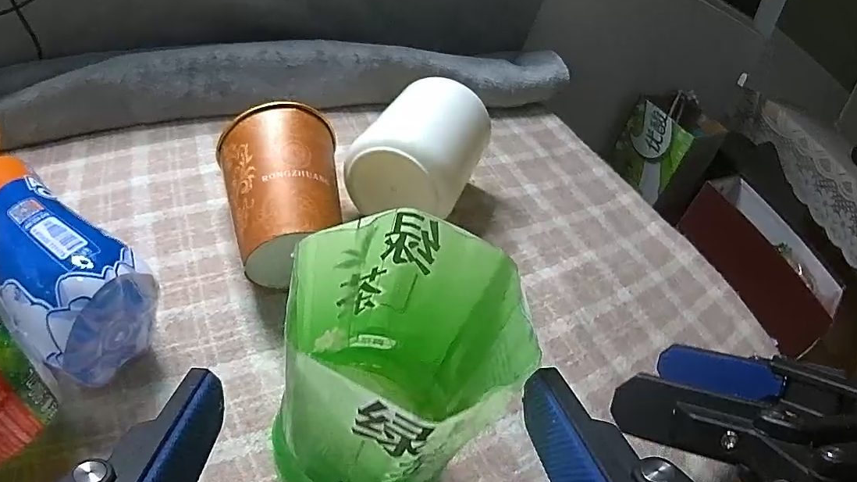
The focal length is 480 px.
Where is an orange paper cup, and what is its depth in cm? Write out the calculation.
Position in the image: (282, 189)
Edge pixels: (228, 207), (337, 181)
Size in pixels = √((337 - 228)² + (207 - 181)²) = 112 px
Real size ≈ 5.7 cm
Depth = focal length · real size / size in pixels = 480 · 5.7 / 112 = 24.4 cm
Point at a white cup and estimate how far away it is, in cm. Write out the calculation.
Position in the image: (423, 164)
Edge pixels: (370, 126), (469, 180)
Size in pixels = √((469 - 370)² + (180 - 126)²) = 113 px
Real size ≈ 6.5 cm
Depth = focal length · real size / size in pixels = 480 · 6.5 / 113 = 27.6 cm
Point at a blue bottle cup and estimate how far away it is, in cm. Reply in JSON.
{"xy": [64, 265], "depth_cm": 15.7}
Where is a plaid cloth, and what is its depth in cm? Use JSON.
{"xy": [579, 227], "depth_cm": 34.2}
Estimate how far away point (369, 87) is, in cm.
38.6
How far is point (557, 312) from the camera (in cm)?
27.2
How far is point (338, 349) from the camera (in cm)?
15.3
